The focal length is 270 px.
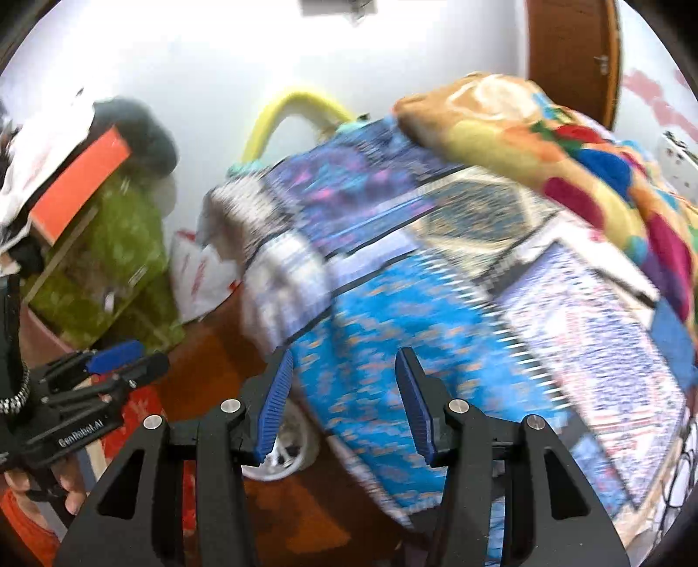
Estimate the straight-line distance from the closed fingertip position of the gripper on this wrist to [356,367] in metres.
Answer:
0.135

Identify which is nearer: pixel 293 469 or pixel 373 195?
pixel 373 195

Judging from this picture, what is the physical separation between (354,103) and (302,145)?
0.346 meters

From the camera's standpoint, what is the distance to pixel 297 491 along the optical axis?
520 millimetres

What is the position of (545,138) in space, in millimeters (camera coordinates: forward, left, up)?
(369, -423, 311)

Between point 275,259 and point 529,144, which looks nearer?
point 275,259

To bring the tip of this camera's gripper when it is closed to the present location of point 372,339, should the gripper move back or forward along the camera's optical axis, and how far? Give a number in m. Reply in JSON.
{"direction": "forward", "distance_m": 0.126}

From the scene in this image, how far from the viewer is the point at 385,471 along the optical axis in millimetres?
238

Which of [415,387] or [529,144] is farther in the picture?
[529,144]

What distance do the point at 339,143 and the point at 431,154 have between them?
0.186 m

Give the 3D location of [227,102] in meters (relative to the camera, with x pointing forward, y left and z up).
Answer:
(0.769, 0.430, 0.704)

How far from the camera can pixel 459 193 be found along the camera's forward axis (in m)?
0.362

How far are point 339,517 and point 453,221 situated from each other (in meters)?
0.665

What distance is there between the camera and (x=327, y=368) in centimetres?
28.6

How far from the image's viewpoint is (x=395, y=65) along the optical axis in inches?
40.60

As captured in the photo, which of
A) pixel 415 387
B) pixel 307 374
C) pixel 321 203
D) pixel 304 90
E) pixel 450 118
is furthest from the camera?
pixel 304 90

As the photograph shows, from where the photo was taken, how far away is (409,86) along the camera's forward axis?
3.827 ft

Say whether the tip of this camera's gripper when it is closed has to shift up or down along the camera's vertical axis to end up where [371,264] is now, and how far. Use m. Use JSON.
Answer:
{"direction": "up", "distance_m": 0.063}

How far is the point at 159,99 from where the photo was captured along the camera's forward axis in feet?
1.979

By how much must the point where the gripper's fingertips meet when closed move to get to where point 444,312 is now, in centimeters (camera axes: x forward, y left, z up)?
(11.7, -9.9, 1.3)

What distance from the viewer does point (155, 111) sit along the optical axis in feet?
2.040

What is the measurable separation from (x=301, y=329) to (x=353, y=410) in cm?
10.7

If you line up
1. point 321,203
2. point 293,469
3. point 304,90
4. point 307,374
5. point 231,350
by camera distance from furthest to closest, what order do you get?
point 304,90 > point 231,350 > point 293,469 > point 321,203 > point 307,374

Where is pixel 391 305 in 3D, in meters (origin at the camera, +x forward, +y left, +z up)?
(0.265, -0.050, -0.016)

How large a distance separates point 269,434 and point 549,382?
0.240 meters

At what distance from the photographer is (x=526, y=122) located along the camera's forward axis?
0.406 metres
